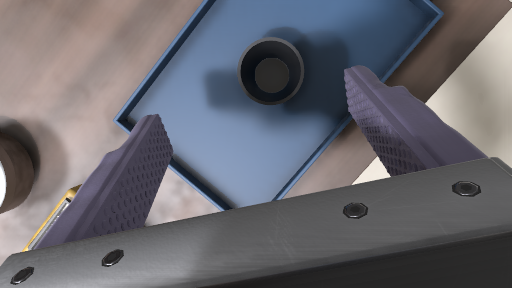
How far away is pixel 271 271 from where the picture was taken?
6.1cm

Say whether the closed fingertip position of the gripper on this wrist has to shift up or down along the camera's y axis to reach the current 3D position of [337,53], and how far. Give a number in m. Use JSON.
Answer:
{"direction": "up", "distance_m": 0.047}

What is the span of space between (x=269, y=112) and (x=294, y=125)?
2.1cm

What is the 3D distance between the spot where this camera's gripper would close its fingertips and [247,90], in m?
0.043

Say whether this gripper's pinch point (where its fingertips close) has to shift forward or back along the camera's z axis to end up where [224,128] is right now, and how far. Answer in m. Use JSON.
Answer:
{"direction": "forward", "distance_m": 0.076}

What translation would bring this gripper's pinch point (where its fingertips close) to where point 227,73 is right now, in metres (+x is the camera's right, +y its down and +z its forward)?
(-0.020, -0.035, 0.071)

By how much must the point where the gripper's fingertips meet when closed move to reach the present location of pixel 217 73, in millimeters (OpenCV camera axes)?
(-27, -35, 72)

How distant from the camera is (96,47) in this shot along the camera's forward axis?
26.4 centimetres

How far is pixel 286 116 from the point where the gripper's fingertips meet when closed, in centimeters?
7.5

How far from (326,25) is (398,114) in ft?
0.486

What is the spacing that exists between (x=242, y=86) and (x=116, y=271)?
166 millimetres

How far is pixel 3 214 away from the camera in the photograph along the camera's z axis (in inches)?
11.25

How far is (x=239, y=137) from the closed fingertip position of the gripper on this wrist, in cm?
7.8

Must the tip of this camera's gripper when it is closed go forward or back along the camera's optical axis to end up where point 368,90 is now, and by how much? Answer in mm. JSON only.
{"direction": "back", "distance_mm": 41}

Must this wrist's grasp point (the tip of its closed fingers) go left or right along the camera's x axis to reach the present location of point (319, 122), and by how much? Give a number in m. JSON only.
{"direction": "right", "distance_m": 0.047}

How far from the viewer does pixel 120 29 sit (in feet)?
0.858

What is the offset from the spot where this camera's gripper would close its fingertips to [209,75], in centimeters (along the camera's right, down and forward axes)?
(-3.3, -3.4, 7.2)

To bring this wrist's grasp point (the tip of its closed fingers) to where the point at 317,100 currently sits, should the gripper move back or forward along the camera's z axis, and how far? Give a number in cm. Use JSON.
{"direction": "forward", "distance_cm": 6.9}

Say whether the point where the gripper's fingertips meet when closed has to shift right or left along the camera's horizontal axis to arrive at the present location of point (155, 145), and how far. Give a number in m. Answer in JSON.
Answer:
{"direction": "left", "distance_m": 0.048}

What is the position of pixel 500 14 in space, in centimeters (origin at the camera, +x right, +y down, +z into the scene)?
(16.7, -8.9, 24.1)
